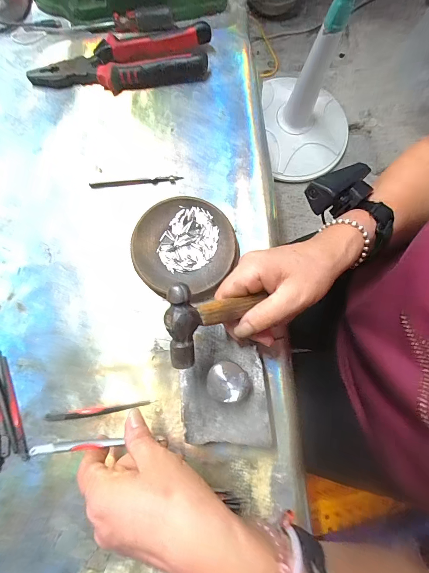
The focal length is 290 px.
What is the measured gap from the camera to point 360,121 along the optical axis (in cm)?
98.6

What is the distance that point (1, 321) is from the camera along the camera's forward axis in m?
0.31

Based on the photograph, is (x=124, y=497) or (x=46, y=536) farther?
(x=46, y=536)

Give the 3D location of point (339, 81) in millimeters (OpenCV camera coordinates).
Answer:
(428, -704, 1006)

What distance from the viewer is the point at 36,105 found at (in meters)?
0.37

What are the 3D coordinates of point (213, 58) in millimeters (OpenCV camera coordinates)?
(-1, -297, 382)

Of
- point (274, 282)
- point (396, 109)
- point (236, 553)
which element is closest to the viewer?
point (236, 553)

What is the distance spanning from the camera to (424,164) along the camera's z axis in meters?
0.30

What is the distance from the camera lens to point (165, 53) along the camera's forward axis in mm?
369

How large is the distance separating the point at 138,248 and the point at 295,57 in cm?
116.5

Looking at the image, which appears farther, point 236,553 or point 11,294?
point 11,294

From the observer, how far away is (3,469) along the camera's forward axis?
0.29 metres

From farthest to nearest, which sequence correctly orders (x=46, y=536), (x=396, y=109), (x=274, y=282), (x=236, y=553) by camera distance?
(x=396, y=109) → (x=46, y=536) → (x=274, y=282) → (x=236, y=553)

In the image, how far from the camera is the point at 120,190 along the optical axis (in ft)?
1.15

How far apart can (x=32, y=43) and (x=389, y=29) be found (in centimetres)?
120.2

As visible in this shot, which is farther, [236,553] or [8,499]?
[8,499]

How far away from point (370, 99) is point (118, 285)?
3.655 ft

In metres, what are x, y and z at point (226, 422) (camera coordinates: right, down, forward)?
(0.011, 0.124, 0.268)

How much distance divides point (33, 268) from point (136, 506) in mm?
261

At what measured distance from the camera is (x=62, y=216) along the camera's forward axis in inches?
13.43

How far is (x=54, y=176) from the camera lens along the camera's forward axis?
0.35 metres

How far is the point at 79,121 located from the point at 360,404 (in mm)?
488

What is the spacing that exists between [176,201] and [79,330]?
177 mm
